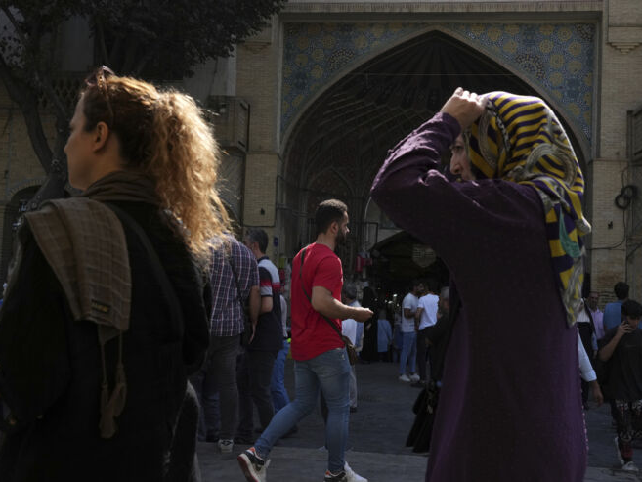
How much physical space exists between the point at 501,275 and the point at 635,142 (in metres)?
14.5

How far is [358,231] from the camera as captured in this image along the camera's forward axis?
74.3 feet

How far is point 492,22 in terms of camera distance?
15.8 meters

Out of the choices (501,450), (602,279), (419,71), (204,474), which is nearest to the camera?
(501,450)

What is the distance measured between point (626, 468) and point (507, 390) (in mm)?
4590

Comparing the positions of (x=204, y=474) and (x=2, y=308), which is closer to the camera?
(x=2, y=308)

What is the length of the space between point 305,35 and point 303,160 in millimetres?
3561

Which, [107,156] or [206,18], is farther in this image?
[206,18]

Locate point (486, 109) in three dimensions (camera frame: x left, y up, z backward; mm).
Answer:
(-397, 314, -1778)

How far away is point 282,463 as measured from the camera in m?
4.80

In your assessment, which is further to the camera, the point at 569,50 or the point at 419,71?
the point at 419,71

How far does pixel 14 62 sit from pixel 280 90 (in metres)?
5.36

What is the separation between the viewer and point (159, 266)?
1.54m

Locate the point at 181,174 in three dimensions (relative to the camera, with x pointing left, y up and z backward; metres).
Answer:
(0.31, 0.15, -1.66)

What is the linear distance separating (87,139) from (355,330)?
651cm

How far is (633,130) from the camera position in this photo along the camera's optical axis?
1483 cm

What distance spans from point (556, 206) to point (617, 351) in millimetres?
4909

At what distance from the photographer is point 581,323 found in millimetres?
8592

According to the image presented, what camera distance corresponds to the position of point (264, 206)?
15.7m

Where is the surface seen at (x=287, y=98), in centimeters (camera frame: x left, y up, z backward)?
(73, 312, -1626)

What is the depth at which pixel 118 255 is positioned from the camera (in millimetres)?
1443

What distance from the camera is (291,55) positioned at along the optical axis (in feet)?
53.3

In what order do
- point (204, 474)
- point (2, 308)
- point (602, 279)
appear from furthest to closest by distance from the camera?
point (602, 279) > point (204, 474) > point (2, 308)
